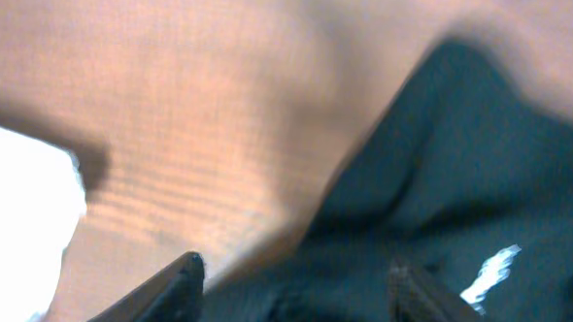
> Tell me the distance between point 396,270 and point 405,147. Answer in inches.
About 7.1 inches, straight-line.
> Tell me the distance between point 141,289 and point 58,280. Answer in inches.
About 9.1 inches, straight-line.
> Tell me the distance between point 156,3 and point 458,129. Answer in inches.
About 11.4 inches, straight-line.
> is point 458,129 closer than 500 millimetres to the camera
Yes.
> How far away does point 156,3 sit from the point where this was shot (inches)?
Around 11.4 inches.
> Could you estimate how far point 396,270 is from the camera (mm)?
87 millimetres, roughly.
